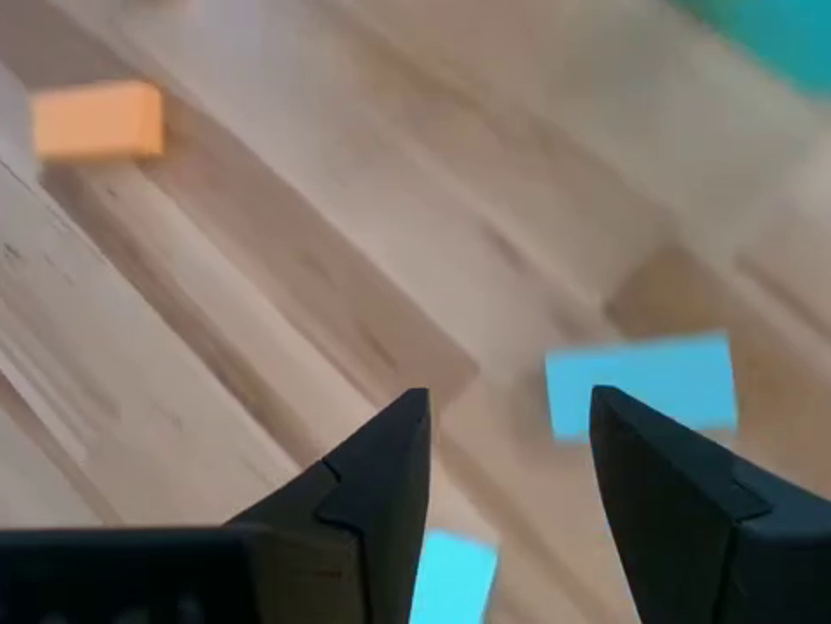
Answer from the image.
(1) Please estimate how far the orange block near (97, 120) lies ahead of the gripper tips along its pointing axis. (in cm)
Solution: 17.6 cm
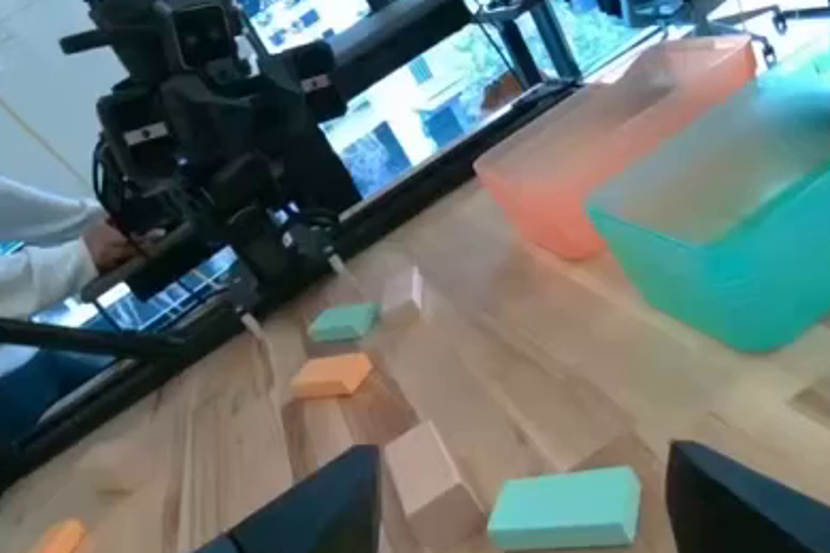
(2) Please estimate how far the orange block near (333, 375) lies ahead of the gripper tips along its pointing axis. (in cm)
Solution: 37.0 cm
